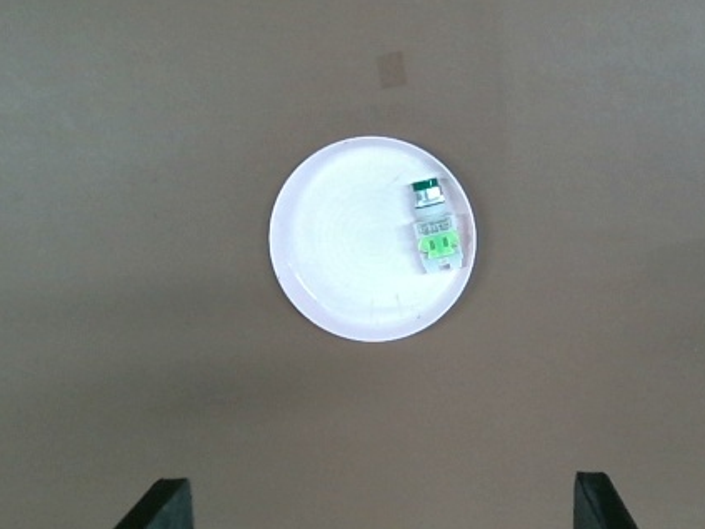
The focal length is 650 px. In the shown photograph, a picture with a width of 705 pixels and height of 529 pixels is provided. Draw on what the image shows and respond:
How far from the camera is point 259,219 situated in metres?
0.602

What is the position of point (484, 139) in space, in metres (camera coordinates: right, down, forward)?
(0.118, -0.112, 0.568)

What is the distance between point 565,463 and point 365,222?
299 millimetres

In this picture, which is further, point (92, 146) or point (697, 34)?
point (92, 146)

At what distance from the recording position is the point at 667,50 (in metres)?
0.537

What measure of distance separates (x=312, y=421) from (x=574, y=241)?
0.980 feet

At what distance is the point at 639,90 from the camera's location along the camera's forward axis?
0.546m

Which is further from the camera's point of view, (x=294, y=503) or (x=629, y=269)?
(x=294, y=503)

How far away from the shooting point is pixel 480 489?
620 millimetres

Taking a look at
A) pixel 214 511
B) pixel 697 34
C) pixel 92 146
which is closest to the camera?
pixel 697 34

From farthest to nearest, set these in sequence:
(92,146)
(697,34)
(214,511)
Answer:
(214,511)
(92,146)
(697,34)

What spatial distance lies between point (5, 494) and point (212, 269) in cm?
30.6

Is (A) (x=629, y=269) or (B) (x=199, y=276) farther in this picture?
(B) (x=199, y=276)

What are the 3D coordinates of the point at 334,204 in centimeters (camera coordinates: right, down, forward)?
(-1.5, -5.5, 59.0)

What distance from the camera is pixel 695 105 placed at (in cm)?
54.2

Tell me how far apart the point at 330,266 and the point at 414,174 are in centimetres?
11.3

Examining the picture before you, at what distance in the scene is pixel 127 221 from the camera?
61.6cm

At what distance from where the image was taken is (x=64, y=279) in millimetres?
632

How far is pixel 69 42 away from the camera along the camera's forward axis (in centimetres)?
59.6

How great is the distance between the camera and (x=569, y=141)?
1.835 feet

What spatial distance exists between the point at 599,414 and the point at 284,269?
1.069 feet

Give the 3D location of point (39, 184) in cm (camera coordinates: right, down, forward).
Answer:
(-28.3, -7.3, 62.0)

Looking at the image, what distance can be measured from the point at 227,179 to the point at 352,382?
8.68 inches
